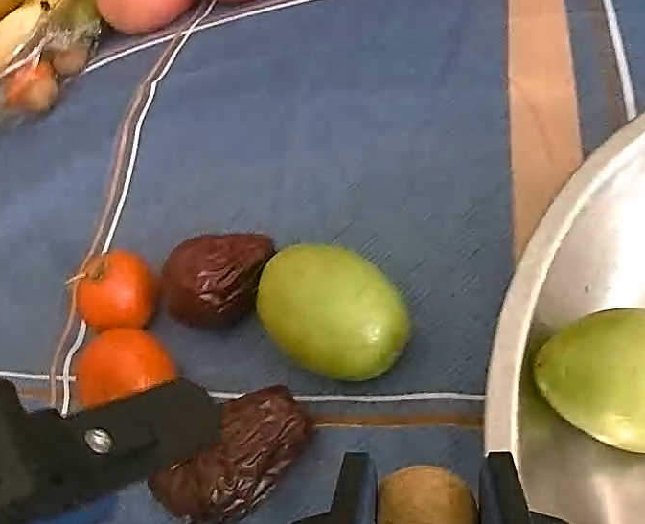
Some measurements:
<question>Say the depth of the point at (228,190). Answer in centimeters.</question>
<answer>25 centimeters</answer>
<question>Find a green fruit. Give the pixel, then the depth in centimeters.</question>
<answer>(625,379), 12 centimeters</answer>
<question>Depth to the small round brown fruit at (428,522), please. Answer in centimeters.</question>
<answer>11 centimeters</answer>
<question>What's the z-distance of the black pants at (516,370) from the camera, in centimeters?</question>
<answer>not found</answer>
<question>Depth order question: does the point at (423,479) come after the point at (595,192) going away from the camera? Yes or no?</question>
<answer>no</answer>
